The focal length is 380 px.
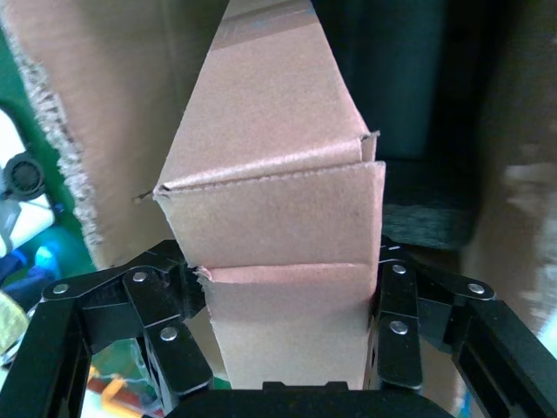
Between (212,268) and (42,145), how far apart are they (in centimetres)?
184.7

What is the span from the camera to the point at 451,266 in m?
0.356

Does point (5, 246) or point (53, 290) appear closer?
point (53, 290)

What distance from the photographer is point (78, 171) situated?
0.266 m

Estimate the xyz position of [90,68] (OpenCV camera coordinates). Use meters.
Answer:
(-0.133, -0.100, 0.263)

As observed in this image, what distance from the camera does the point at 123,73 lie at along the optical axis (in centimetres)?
29.0

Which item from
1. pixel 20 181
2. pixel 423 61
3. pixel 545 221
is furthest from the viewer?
pixel 20 181

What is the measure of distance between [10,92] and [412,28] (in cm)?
173.4

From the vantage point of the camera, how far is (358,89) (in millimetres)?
397

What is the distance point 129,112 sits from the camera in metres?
0.301

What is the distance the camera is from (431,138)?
0.411 m

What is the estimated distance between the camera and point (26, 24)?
0.722ft

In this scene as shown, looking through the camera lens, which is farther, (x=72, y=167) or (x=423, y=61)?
(x=423, y=61)

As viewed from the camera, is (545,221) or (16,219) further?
(16,219)

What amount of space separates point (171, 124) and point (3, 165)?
5.344ft

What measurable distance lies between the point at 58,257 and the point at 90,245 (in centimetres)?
211.1

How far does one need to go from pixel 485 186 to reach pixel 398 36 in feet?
0.521

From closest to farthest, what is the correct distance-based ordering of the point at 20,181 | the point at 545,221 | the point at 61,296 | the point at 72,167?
the point at 61,296 < the point at 545,221 < the point at 72,167 < the point at 20,181

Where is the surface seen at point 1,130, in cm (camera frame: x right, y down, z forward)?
(-116.4, -33.1, 153.6)

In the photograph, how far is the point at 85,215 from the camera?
27.6 cm

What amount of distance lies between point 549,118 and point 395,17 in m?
0.209

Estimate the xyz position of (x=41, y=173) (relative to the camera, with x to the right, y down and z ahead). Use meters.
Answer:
(-1.093, -0.163, 1.695)

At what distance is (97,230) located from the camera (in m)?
0.282
